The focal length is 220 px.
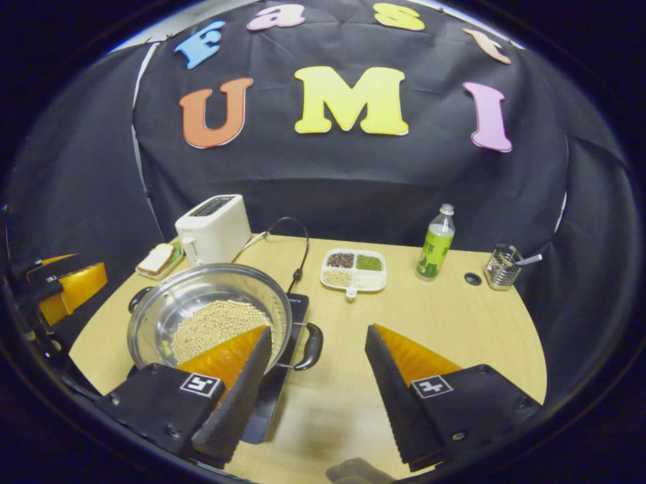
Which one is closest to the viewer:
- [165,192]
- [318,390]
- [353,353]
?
[318,390]

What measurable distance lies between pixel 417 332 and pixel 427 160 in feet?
1.888

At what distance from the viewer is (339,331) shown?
386 mm

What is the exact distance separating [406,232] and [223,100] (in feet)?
2.808

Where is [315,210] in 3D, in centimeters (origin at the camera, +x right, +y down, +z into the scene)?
(-2.4, -12.3, 73.4)

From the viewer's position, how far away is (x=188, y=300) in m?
0.319

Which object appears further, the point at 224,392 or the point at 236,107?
the point at 236,107

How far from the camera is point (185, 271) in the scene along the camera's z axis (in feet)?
1.061

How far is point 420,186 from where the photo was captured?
0.641 m

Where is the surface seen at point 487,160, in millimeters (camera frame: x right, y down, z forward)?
(576, -330, 534)

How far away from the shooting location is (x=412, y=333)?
371 millimetres

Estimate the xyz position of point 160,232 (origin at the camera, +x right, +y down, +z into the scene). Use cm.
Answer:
(-78.5, -6.0, 82.2)

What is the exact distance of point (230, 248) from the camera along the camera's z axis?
55.3cm

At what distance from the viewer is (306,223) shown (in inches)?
30.02

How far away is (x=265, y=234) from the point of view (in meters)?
0.673

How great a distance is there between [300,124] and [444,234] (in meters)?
0.557

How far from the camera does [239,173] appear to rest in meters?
0.686

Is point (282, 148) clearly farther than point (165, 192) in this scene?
No

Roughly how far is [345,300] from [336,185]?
0.419m

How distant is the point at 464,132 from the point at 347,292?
0.691m

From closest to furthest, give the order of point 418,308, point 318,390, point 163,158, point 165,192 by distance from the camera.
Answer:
point 318,390 → point 418,308 → point 163,158 → point 165,192

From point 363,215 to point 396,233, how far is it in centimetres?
14.1

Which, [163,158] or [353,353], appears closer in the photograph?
[353,353]
